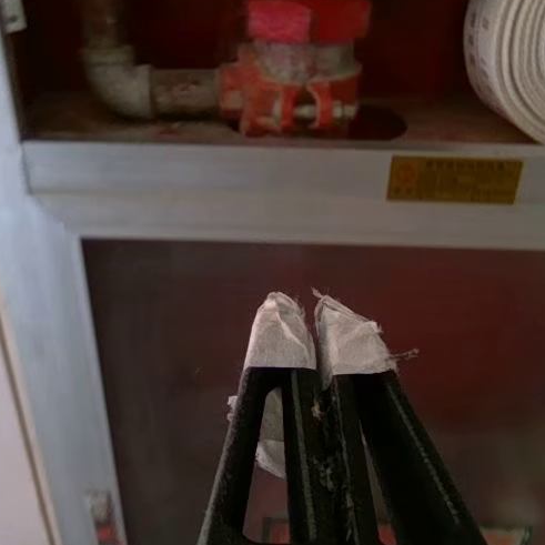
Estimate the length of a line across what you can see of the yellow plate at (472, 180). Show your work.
True size ≈ 9.4 cm
Endpoints: (388, 177), (520, 182)
Size in pixels = √((520 − 388)² + (182 − 177)²) = 132 px
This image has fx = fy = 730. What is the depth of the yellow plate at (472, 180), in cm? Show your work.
Distance from the camera = focal length × true size ÷ size in pixels = 730 × 9.4 ÷ 132 = 52.0 cm
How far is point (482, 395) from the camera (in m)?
0.644
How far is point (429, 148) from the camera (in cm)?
51.5
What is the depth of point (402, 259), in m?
0.564
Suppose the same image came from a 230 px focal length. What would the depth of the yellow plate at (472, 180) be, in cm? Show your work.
Distance from the camera = focal length × true size ÷ size in pixels = 230 × 9.4 ÷ 132 = 16.4 cm
